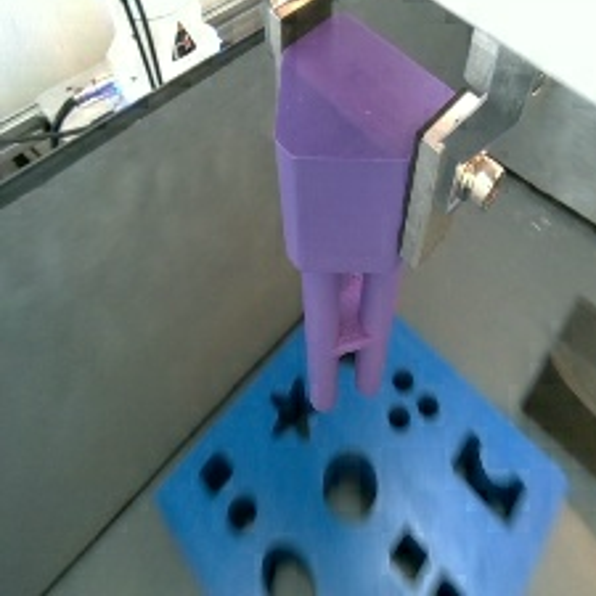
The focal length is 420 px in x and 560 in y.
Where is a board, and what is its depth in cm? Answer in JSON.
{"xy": [438, 507], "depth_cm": 30.8}
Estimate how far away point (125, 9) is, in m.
0.49
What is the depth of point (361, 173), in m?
0.14
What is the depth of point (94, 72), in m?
0.71
